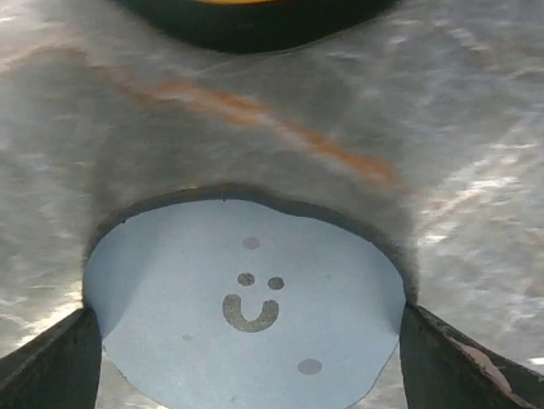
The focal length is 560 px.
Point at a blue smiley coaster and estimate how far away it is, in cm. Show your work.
Pixel: (244, 297)
Edge pixels: (85, 296), (398, 327)
Span in pixels = √((398 − 85)² + (327 − 296)²) = 315 px
Real span ≈ 8.3 cm
Distance from the camera = focal length × real span ÷ span in pixels = 560 × 8.3 ÷ 315 = 14.8 cm
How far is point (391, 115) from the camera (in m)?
0.113
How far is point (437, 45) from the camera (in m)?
0.104
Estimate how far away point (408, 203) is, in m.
0.127
